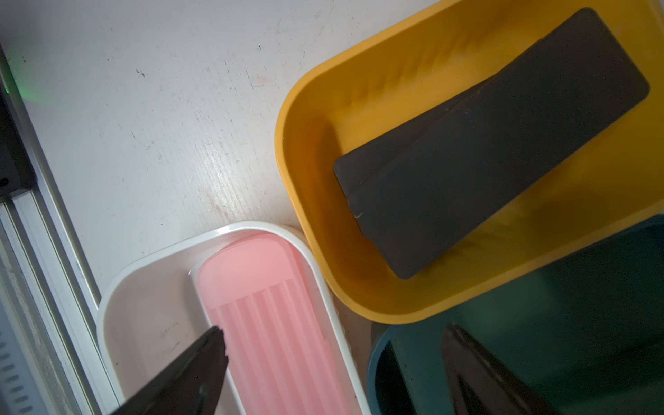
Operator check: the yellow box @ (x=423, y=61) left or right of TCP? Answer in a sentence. Aligning the TCP with the yellow box @ (x=423, y=61) requires a shift to the right.
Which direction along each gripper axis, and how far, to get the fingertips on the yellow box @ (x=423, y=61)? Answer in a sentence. Measured from the fingertips in the gripper's frame, the yellow box @ (x=423, y=61) lies 2.8 inches to the right, 4.0 inches up and 6.2 inches forward.
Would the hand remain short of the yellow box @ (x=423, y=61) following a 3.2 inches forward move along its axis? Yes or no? yes
